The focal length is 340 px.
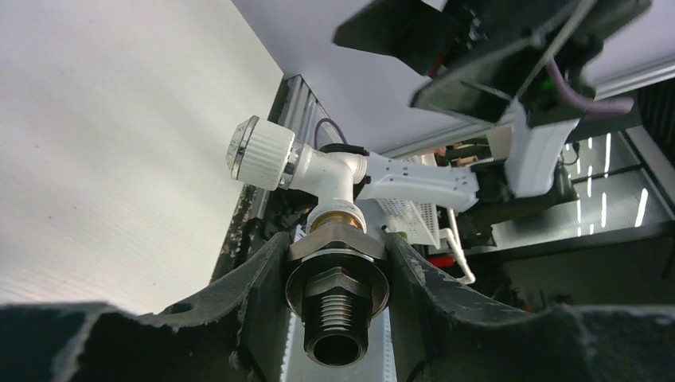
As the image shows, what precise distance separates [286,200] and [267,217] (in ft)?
0.16

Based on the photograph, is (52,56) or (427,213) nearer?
(52,56)

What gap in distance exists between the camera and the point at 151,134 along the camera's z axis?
38.3 centimetres

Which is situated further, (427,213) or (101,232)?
(427,213)

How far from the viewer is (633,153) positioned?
3791 mm

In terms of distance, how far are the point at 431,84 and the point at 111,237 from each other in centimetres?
31.0

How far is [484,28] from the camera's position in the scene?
0.26 m

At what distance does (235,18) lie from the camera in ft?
1.93

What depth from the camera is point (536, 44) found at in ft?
0.72

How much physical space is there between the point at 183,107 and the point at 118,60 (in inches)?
3.35

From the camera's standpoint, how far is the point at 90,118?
327 mm

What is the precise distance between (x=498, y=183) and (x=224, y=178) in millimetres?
414

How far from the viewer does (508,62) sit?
227 mm

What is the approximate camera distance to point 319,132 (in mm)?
769

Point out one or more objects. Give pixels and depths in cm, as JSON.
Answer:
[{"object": "silver threaded fitting", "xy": [337, 305], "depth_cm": 10.8}]

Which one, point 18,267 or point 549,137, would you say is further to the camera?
point 549,137

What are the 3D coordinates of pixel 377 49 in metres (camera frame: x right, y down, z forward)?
(0.029, -0.119, 0.287)

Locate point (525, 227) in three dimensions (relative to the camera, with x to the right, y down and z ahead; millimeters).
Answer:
(2165, 415, 4051)
